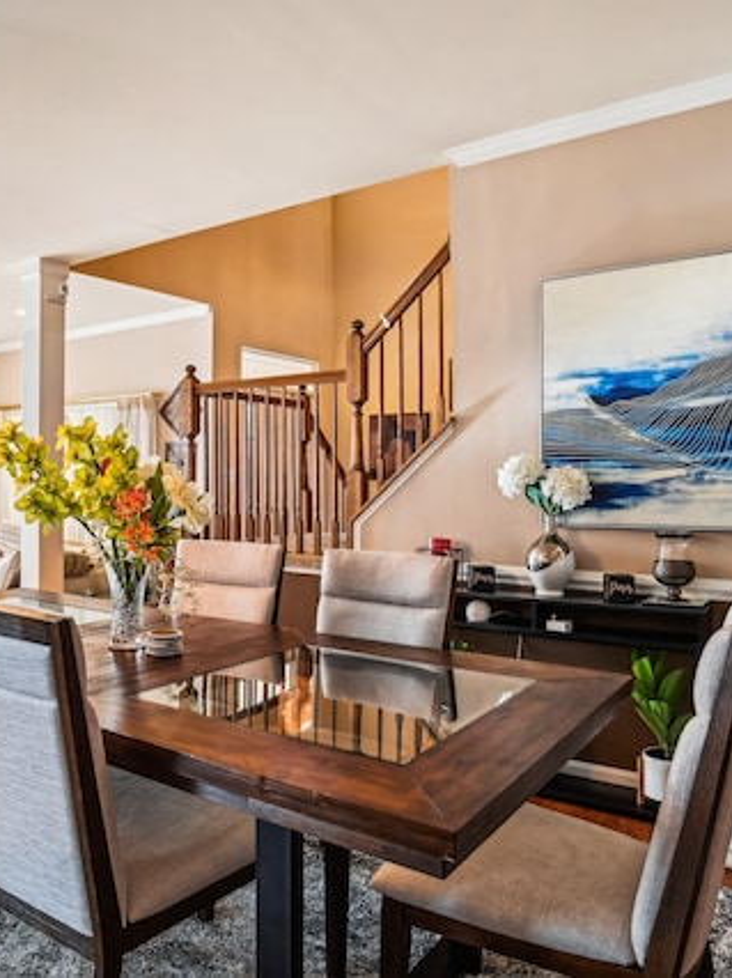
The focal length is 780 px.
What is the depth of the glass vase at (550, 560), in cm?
303.5
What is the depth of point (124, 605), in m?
2.18
